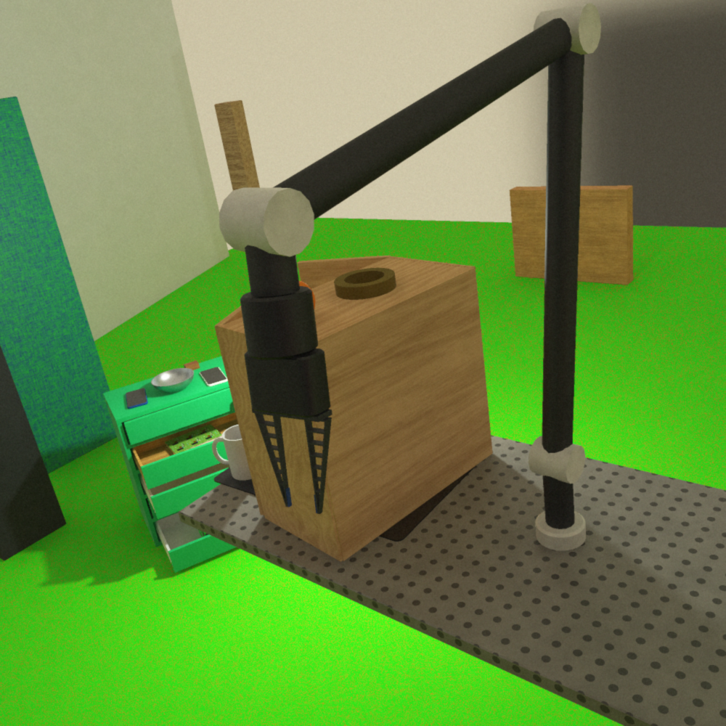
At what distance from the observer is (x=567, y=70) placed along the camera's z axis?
39.81 inches

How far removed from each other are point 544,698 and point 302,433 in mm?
1080

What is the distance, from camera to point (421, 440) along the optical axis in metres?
1.383

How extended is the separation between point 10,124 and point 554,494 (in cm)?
274.8

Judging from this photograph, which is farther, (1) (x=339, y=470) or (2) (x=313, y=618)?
(2) (x=313, y=618)

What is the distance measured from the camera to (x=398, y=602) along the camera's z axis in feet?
3.890

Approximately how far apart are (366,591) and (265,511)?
31.3 cm

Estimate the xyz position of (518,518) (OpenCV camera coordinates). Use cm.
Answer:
(28.4, 28.4, 134.1)

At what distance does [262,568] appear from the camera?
2.458m

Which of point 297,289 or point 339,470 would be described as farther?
point 339,470

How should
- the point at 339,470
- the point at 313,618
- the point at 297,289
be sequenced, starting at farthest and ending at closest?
the point at 313,618
the point at 339,470
the point at 297,289

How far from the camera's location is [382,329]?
1255mm

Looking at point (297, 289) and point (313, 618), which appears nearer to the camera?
point (297, 289)

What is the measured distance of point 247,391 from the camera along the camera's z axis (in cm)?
131.2

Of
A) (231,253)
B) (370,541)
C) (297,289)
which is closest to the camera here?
(297,289)

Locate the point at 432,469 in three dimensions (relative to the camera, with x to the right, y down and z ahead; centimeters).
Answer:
(13.5, 20.6, 142.2)

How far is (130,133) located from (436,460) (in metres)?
4.770

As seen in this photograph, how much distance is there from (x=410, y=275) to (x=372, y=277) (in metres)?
0.075

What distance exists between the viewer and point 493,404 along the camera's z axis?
3.286m

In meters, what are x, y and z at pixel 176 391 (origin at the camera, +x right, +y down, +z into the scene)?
(-0.662, 0.101, 2.593)

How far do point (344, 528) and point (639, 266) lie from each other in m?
4.008

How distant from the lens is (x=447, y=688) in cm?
189.1

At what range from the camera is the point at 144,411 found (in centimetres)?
249.9
